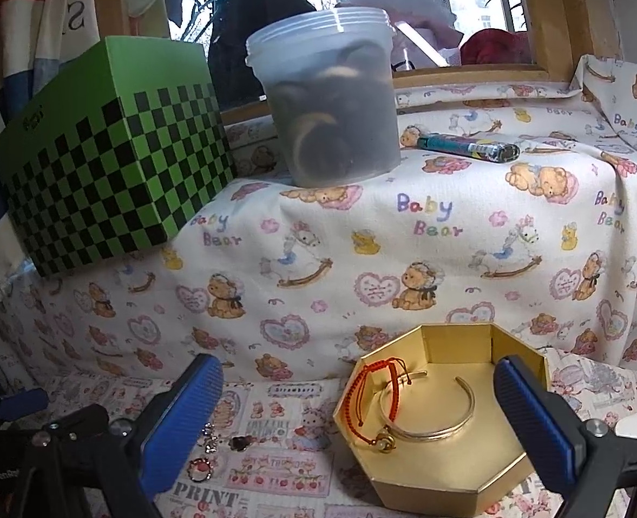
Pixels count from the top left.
please estimate depth for the surface at (305,132)
Use millimeters. No need to be exact. Say it as you would aloud.
=> One hundred eighty-six millimetres.
Kindly provide the distance between the surface at (305,132) and the surface at (164,370). Use millimeters. No need to be exact. Say it as you would aloud.
=> Two hundred forty-eight millimetres.
What distance separates the surface at (335,60) from the camera? Use millimeters. No need to be exact. Say it as you would aloud.
=> One hundred fifty-nine millimetres.
Between the surface at (164,370) and the surface at (565,145), which is at greater depth?
=> The surface at (164,370).
Looking at this photo, would you say the surface at (145,26) is nearer to the camera than the surface at (329,458)?
=> Nope.
How far from the camera would you say the surface at (229,228) is? Use millimeters. No need to be exact. Say it as you would aloud.
=> One hundred ninety-nine millimetres.
